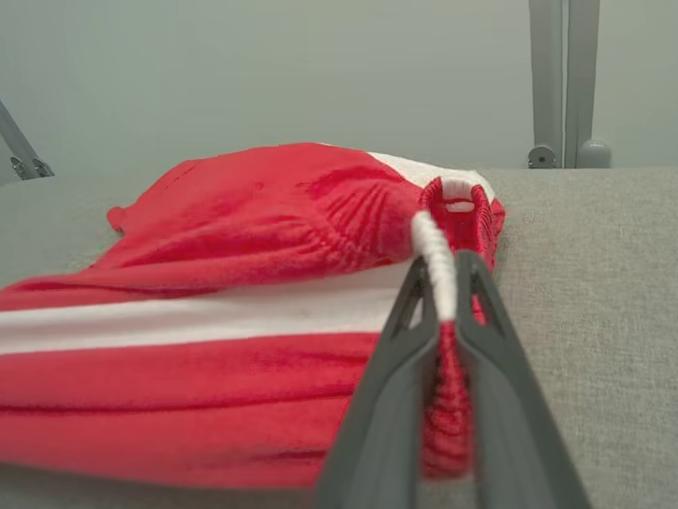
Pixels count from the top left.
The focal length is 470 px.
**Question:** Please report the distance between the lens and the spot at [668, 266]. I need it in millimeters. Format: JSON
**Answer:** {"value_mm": 198}

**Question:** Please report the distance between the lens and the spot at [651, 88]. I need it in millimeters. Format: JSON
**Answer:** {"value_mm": 471}

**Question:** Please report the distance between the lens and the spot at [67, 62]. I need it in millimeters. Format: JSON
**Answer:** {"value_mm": 818}

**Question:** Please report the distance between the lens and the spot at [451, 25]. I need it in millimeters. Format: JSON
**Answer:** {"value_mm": 525}

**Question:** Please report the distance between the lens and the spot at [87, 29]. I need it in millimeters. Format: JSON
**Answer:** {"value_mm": 756}

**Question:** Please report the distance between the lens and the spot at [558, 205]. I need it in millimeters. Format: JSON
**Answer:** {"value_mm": 265}

